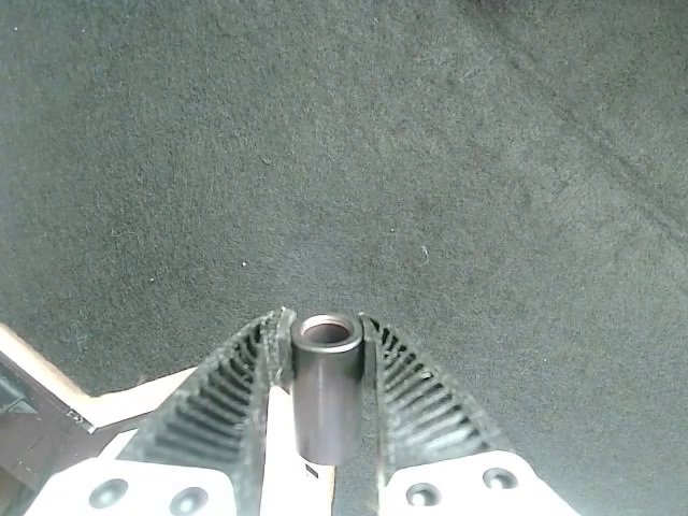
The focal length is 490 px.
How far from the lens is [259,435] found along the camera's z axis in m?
0.090

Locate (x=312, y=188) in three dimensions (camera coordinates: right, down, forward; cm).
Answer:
(-1.4, -3.1, 24.2)

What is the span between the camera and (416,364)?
4.26 inches

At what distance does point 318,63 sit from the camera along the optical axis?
24.1 cm

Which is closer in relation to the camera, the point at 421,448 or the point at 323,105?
the point at 421,448

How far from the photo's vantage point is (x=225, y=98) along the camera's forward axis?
234 millimetres

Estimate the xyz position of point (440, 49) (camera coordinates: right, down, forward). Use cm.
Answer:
(5.1, -10.3, 25.1)

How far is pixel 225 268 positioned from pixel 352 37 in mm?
130

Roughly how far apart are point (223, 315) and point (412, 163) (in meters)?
0.122

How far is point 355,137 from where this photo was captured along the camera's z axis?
9.66 inches

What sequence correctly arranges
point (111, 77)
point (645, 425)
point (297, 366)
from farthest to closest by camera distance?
point (645, 425)
point (111, 77)
point (297, 366)

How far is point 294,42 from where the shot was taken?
238 mm

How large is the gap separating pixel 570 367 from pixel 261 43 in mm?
234

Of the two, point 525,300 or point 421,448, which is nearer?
point 421,448

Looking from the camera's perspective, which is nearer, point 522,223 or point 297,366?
point 297,366

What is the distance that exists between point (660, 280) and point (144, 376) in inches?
11.10

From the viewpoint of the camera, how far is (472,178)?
257 millimetres

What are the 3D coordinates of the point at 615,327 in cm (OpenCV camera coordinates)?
(15.4, 4.2, 27.4)

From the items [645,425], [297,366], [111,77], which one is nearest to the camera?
[297,366]

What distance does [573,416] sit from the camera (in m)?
0.271

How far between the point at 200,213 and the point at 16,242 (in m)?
0.081

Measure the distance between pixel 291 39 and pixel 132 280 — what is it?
13.8 cm

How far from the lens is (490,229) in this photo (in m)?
0.260
